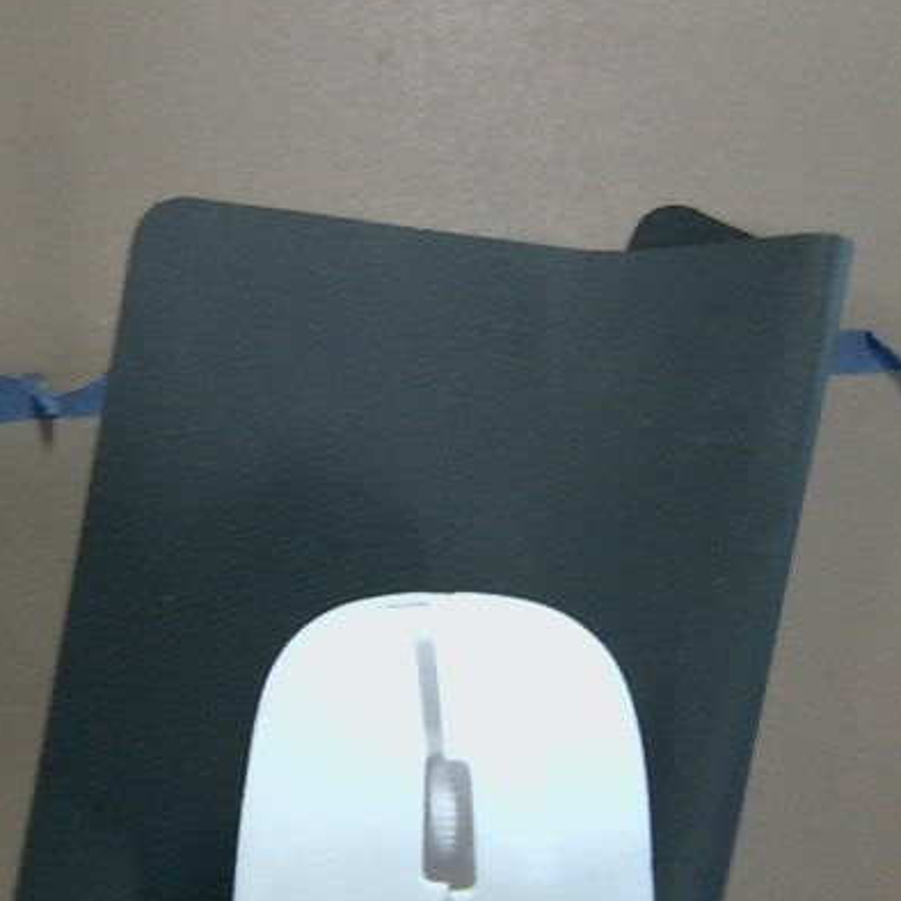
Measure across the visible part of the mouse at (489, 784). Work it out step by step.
True size ≈ 5.5 cm
Endpoints: (245, 784), (646, 784)
Apparent size = 646 − 245 = 401 px
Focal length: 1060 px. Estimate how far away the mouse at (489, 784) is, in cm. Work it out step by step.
Distance = focal length × true size / apparent size = 1060 × 5.5 / 401 = 14.5 cm
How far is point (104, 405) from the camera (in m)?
0.22
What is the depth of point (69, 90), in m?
0.23
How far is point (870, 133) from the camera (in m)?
0.25
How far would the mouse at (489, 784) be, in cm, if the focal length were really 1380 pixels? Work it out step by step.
Distance = focal length × true size / apparent size = 1380 × 5.5 / 401 = 18.9 cm
